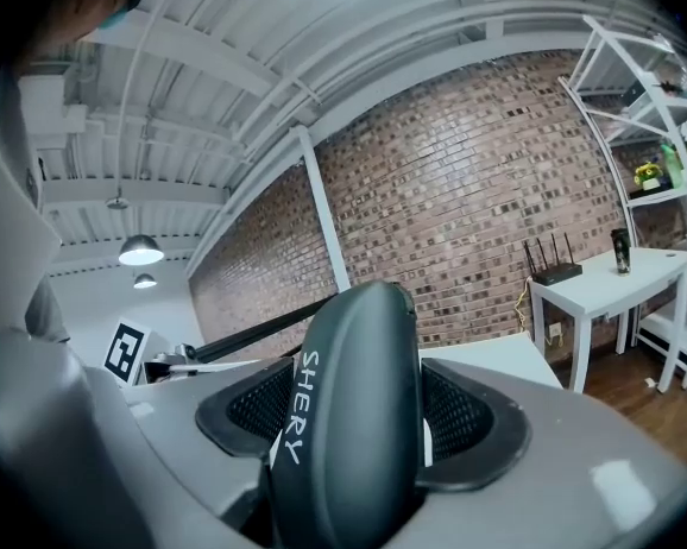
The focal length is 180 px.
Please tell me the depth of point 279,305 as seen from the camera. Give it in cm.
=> 200 centimetres.
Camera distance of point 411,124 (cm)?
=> 99 centimetres.
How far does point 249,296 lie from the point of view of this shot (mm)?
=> 2377 millimetres.
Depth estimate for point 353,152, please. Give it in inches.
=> 50 inches.
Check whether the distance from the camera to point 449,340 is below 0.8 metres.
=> No.
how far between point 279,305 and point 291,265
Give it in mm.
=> 537 millimetres.
